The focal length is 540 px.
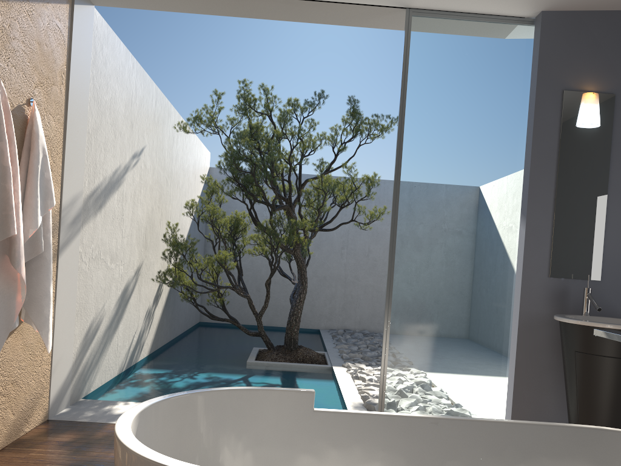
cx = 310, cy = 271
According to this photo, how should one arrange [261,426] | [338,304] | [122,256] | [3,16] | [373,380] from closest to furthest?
[261,426]
[3,16]
[122,256]
[373,380]
[338,304]

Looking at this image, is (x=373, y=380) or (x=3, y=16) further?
(x=373, y=380)

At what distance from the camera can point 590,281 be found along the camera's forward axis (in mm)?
3674

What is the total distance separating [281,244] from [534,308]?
356cm

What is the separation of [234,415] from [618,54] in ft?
11.5

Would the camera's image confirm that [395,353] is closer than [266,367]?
Yes

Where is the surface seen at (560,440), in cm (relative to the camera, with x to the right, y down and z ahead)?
(97, 65, 209)

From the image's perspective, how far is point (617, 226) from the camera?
3671 millimetres

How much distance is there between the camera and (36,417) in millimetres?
3521

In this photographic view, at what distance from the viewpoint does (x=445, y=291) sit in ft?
12.3

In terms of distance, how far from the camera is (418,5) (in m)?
3.65

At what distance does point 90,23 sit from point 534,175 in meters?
3.36

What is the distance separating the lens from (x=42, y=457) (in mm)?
3041

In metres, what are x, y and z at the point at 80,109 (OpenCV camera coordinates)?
(-1.66, -1.17, 3.88)

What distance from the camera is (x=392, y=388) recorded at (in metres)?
3.77

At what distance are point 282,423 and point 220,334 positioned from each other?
661cm

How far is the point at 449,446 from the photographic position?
2.08 m

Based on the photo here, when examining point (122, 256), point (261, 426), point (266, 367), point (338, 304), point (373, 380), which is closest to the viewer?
point (261, 426)

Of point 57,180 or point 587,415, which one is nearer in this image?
point 587,415

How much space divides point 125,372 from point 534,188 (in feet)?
13.5

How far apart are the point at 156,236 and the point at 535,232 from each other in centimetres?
421

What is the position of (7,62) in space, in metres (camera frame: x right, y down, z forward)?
(-1.64, -1.13, 2.90)

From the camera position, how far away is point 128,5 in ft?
13.0
